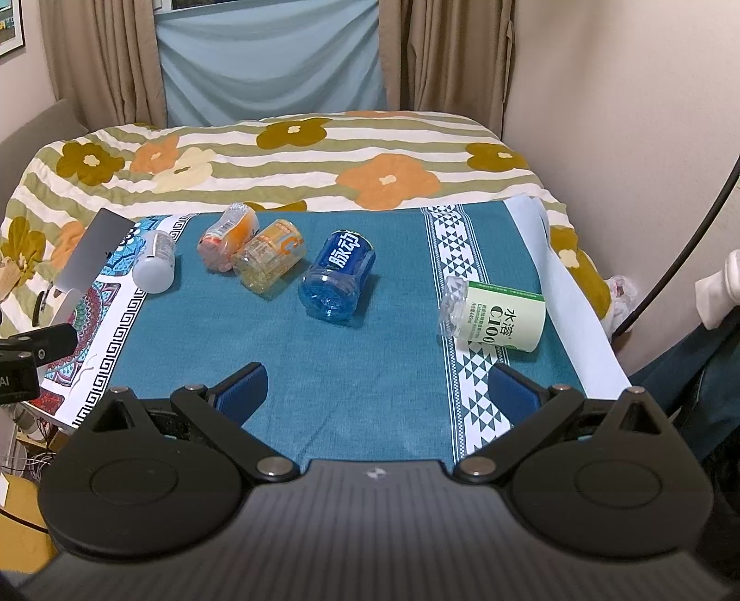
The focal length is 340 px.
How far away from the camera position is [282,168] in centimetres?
99.0

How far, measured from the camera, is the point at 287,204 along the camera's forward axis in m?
0.868

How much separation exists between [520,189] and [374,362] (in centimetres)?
69.4

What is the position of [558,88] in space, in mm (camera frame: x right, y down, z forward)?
(628, -666, 916)

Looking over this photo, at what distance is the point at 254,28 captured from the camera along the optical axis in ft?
3.905

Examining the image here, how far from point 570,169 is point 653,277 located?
18.96 inches

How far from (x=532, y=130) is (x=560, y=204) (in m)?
0.554

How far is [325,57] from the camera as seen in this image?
1.349m

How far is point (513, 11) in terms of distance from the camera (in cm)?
101.5

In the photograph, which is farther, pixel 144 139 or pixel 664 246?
pixel 144 139

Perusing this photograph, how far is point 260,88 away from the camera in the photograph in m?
1.421

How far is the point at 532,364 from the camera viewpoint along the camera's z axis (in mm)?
335

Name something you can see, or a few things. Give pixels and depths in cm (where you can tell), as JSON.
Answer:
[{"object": "black cable", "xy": [691, 244]}, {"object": "wall", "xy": [625, 115], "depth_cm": 65.3}]

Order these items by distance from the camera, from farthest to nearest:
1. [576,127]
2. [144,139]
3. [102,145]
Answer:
[144,139] → [102,145] → [576,127]

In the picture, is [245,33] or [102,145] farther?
[245,33]

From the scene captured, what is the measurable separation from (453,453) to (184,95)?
1865 millimetres

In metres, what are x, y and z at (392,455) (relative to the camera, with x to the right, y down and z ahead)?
(0.016, 0.151, 0.277)

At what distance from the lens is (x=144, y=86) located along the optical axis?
1.188 metres
